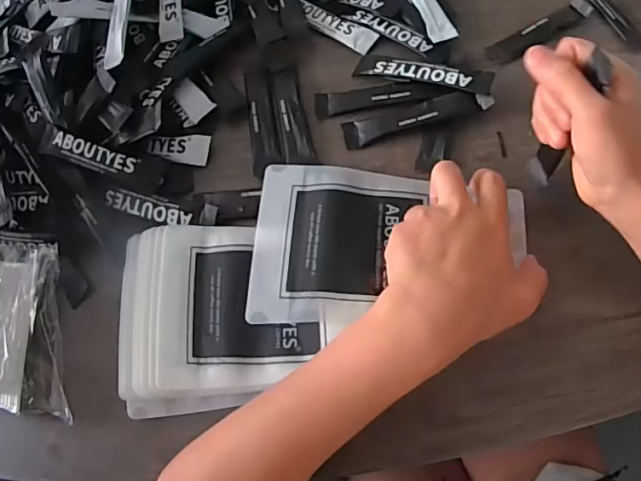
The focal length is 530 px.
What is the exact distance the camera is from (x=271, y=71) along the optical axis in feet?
1.494

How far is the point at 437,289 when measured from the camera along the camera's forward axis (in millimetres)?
276

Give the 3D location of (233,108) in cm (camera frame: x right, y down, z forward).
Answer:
(-7.9, -10.9, 43.9)

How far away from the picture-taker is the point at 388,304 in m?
0.280

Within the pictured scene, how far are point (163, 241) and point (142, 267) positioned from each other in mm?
26

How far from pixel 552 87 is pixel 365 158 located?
17.0 cm

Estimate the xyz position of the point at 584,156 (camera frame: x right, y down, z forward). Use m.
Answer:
(0.147, -0.047, 0.265)

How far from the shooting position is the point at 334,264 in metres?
0.362

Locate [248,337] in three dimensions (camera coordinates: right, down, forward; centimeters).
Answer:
(-5.3, 6.7, 36.3)

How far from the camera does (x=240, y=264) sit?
0.382 m

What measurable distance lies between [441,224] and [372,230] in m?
0.072

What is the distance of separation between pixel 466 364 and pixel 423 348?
0.081 metres

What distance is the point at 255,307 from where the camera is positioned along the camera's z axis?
0.366 metres

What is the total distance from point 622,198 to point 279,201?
0.782ft

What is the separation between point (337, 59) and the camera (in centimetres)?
45.2

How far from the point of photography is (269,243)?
381 millimetres

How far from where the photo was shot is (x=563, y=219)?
0.358 meters
